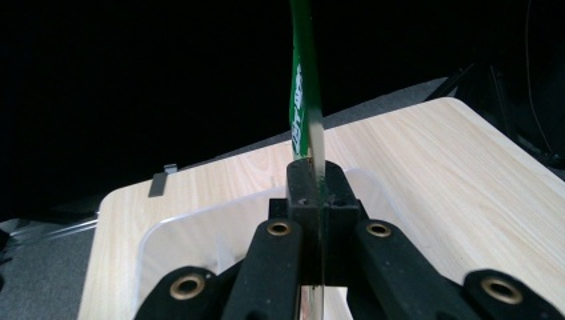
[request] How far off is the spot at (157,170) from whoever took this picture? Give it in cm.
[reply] roughly 103.6 cm
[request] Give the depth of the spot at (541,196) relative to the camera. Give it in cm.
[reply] roughly 35.6 cm
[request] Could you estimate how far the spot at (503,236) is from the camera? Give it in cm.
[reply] roughly 32.7 cm
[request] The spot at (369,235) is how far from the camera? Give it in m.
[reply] roughly 0.067 m
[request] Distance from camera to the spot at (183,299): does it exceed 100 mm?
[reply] no
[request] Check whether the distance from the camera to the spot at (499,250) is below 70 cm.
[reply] yes
